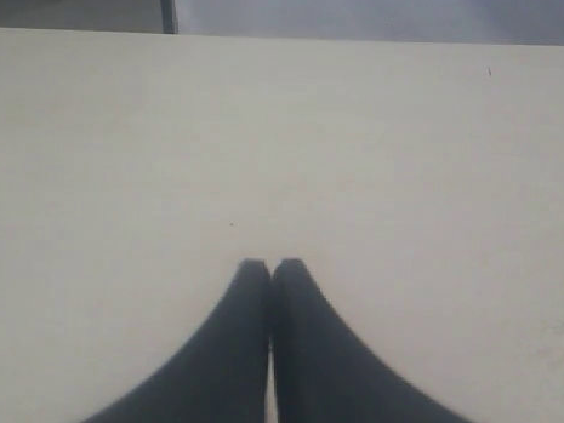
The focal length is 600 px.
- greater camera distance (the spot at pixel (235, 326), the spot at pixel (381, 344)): The spot at pixel (381, 344).
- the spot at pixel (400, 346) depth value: 33.1 centimetres.
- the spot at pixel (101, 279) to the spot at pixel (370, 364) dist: 31.1 centimetres.
